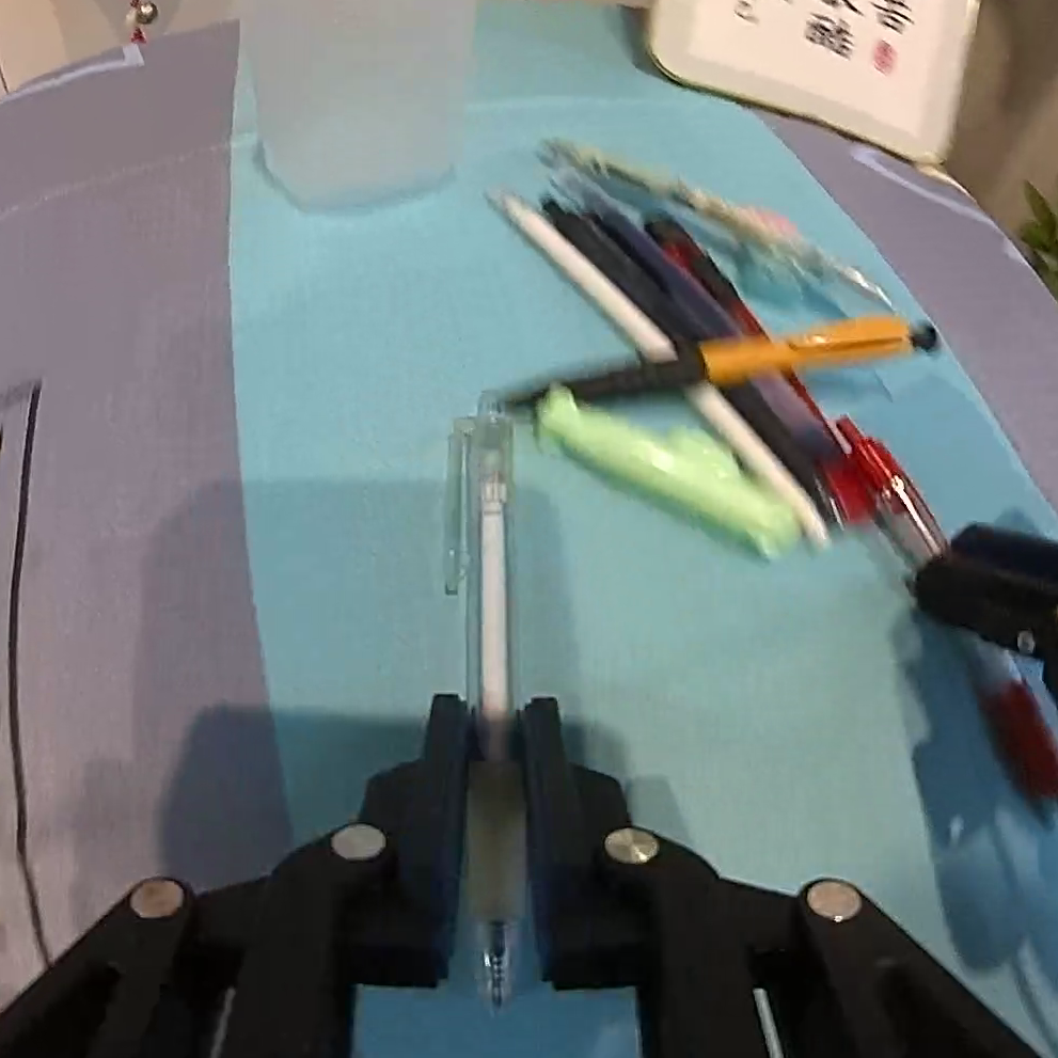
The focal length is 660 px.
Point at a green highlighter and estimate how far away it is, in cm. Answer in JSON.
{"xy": [685, 470], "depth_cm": 15.1}
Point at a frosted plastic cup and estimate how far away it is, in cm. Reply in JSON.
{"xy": [359, 36], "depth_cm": 13.7}
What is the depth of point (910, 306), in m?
0.21
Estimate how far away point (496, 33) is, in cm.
28.0
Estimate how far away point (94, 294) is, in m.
0.17
